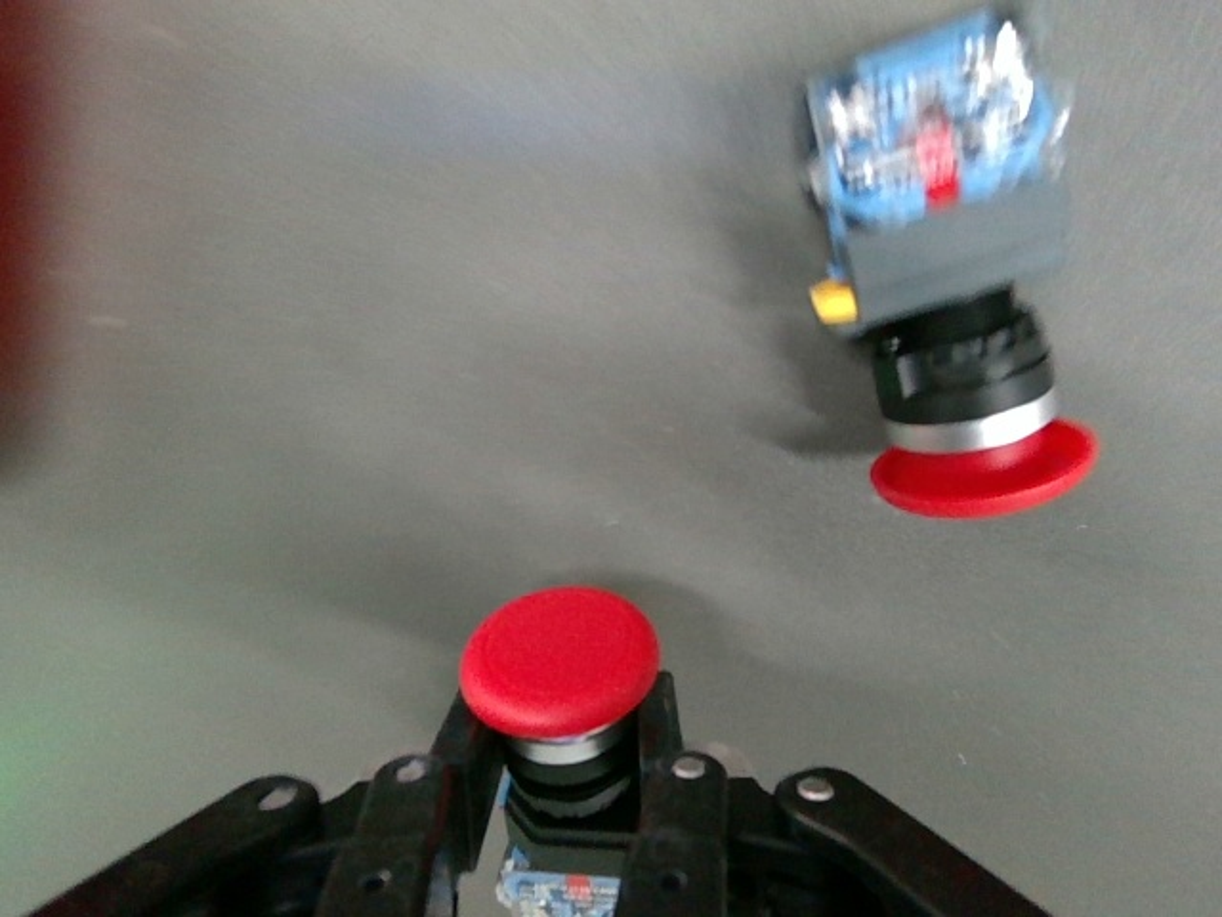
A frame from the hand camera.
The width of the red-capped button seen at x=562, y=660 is 3.7 cm.
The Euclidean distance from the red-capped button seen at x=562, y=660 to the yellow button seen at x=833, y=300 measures 8.0 cm.
